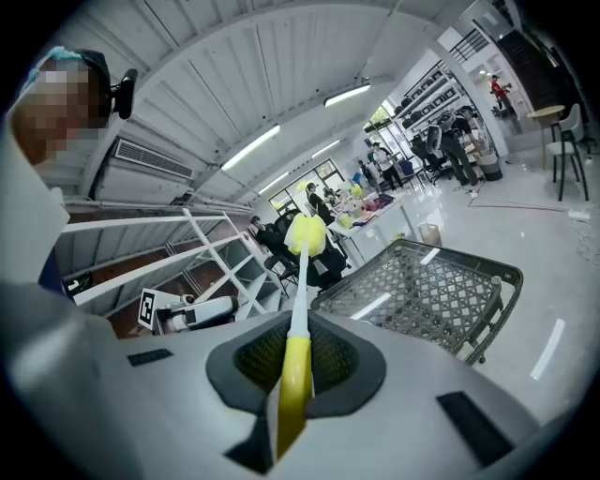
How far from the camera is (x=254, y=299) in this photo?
5.229 feet

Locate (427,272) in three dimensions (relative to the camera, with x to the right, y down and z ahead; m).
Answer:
(0.459, 0.119, 0.405)

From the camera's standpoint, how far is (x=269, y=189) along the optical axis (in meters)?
4.41

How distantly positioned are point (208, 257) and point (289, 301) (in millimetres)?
1384

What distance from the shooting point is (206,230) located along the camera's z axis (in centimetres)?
208.4

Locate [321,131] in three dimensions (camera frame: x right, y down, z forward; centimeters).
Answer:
(57.9, -308.8, 347.8)

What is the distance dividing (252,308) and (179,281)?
3.187 feet

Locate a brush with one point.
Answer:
(292, 375)

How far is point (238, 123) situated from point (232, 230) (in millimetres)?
1741

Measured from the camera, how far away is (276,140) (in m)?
2.73

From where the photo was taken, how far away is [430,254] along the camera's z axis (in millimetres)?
453

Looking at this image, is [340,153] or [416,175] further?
[340,153]

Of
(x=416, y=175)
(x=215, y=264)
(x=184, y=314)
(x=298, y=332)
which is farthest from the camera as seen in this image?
(x=416, y=175)

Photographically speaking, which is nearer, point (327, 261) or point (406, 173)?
point (327, 261)

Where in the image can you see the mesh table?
[423,291]

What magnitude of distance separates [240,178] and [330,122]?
2.88 metres

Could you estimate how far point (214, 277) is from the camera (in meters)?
1.93

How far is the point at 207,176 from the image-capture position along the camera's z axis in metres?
2.12

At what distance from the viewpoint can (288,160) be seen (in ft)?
12.38
